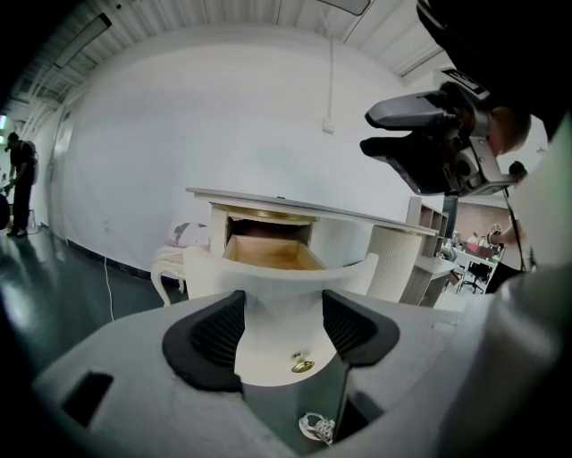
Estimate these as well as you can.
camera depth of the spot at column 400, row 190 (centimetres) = 102
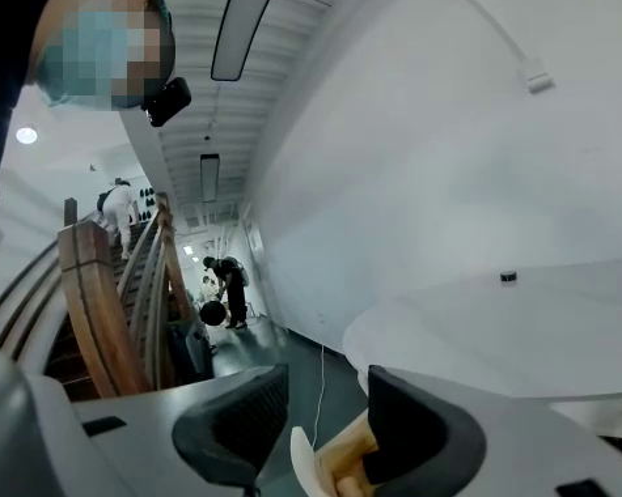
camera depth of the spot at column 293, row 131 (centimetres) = 156
